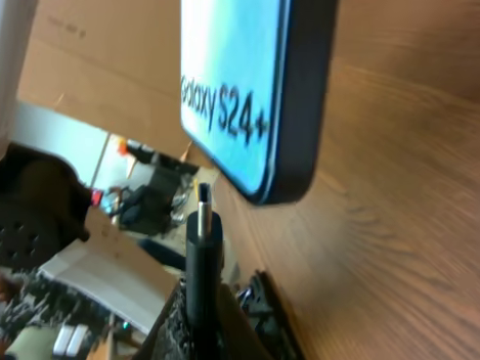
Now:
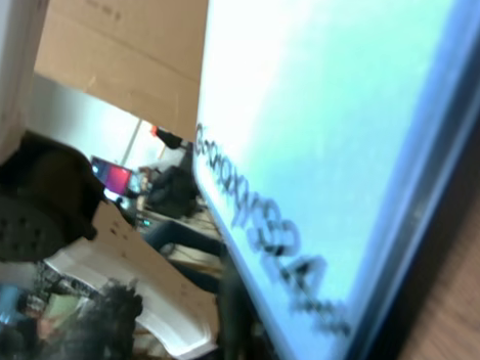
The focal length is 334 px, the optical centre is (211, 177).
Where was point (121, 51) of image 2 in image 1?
[86, 68]
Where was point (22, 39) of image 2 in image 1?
[6, 46]
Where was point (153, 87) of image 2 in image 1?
[121, 101]
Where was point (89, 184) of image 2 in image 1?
[77, 189]
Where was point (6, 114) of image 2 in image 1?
out of view
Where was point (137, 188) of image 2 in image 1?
[109, 209]
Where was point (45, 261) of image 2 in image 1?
[40, 268]
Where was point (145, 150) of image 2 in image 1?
[114, 170]
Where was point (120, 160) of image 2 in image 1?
[89, 181]
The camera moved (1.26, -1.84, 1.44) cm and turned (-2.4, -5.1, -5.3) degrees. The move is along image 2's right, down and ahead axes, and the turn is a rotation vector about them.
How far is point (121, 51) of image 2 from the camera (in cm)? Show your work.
In image 1: (86, 68)
Lens distortion: small
With the camera's turn undone = (86, 68) rotated by (2.4, 5.1, 5.3) degrees = (128, 46)
Disparity in x = 128 - 121 = 7 px, too small to triangulate
Estimated depth ~ 75.8 cm
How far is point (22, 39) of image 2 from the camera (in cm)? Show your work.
In image 1: (6, 46)
Lens distortion: small
With the camera's turn undone = (6, 46) rotated by (2.4, 5.1, 5.3) degrees = (55, 20)
Disparity in x = 55 - 22 = 33 px
Pixels from centre = 55 - 211 = -156 px
Depth = (focal length * move right - pixels from centre * move ahead) / disparity = (334 * 1.26 - (-156) * 1.44) / 33 = (420.84 - (-224.64)) / 33 = 645.48 / 33 = 19.6 cm
